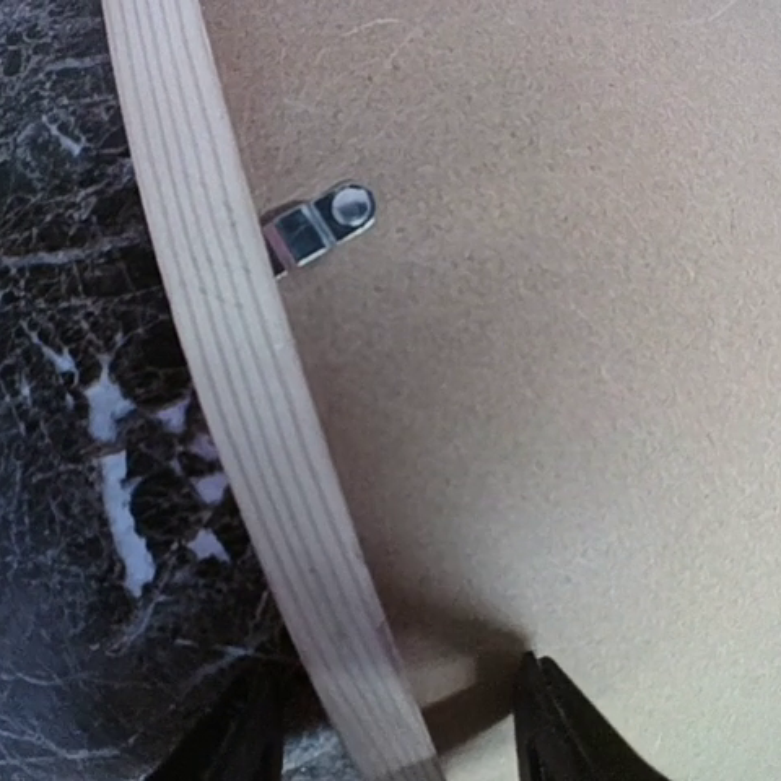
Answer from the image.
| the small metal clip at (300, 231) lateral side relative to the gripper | Left. |
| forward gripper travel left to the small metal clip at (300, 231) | 2.4 centimetres. |
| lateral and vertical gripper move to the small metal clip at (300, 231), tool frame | 1.6 centimetres to the left, 7.6 centimetres up. |
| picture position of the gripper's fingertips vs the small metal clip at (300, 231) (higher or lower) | Lower. |
